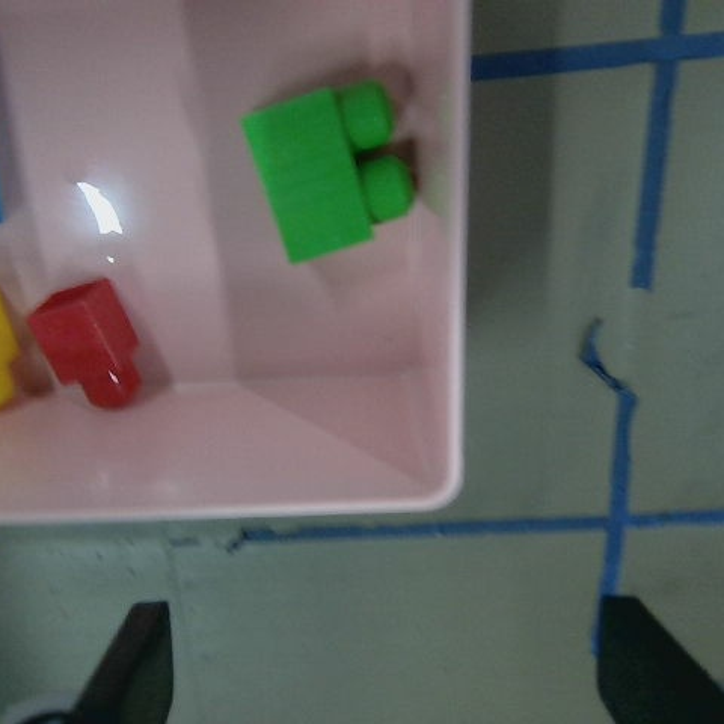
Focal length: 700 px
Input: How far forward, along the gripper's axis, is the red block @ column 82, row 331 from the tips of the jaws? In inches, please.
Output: 6.5 inches from the fingertips.
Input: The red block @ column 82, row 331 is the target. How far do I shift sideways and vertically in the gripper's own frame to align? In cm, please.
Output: The in-plane displacement from the gripper axis to the red block @ column 82, row 331 amounts to 12.6 centimeters left and 5.8 centimeters up.
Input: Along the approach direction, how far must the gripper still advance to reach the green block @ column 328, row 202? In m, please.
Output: Approx. 0.134 meters.
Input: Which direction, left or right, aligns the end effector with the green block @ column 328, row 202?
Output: The green block @ column 328, row 202? left.
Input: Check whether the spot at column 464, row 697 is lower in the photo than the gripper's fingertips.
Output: Yes.
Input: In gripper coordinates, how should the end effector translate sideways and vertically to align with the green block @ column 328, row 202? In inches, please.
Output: The gripper should go 0.5 inches left and 4.4 inches up.
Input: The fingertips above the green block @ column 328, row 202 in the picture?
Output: No.
